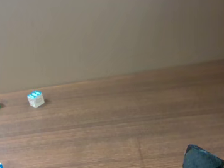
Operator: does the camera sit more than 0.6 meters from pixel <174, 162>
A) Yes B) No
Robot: B
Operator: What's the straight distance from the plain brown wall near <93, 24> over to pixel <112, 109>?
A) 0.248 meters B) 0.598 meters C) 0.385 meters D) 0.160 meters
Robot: A
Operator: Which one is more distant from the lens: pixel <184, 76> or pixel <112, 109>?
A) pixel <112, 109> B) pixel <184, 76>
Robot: B
